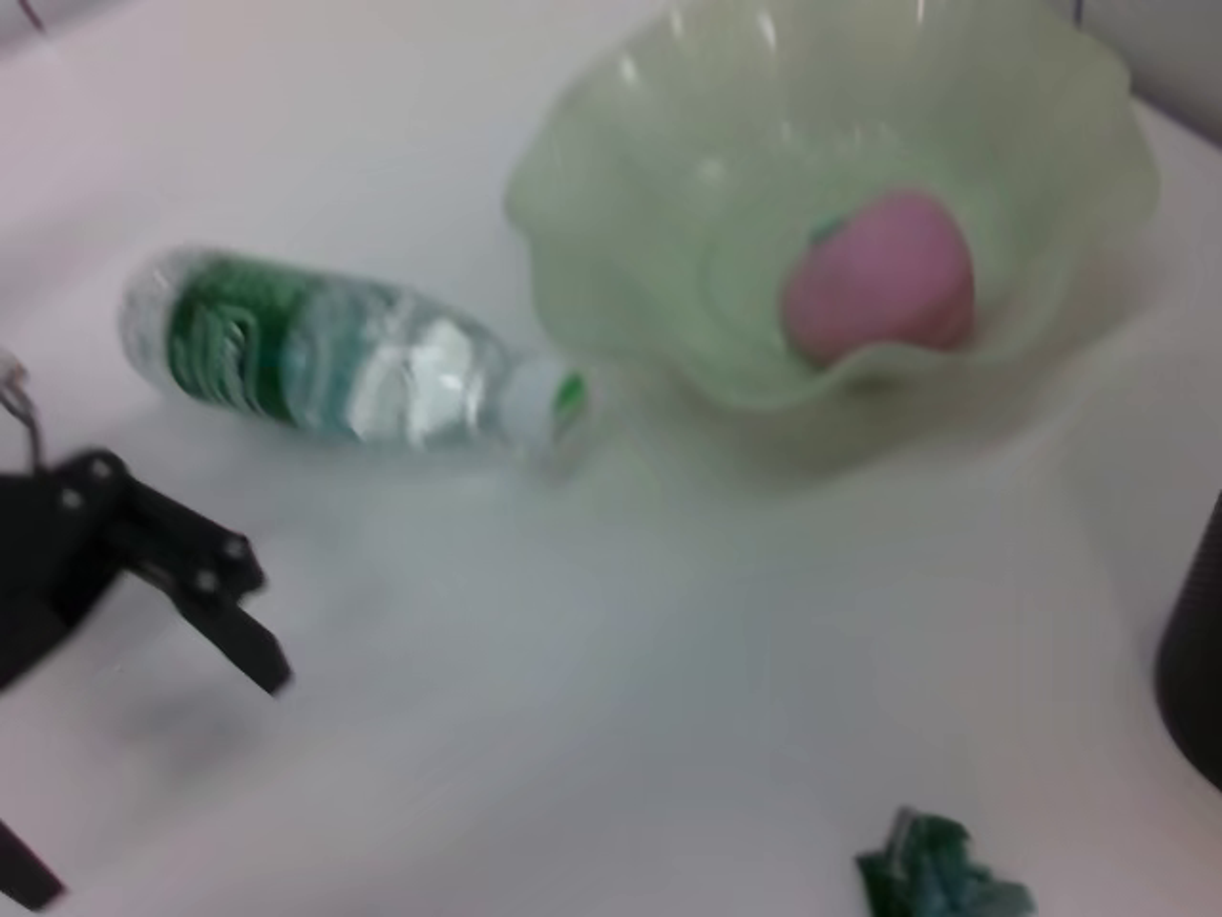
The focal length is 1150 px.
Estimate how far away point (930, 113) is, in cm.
45.5
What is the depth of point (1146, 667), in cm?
32.8
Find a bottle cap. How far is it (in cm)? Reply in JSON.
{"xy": [545, 400], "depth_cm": 37.8}
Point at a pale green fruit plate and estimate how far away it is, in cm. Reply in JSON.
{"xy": [676, 182], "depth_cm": 47.0}
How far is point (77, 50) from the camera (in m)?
0.662
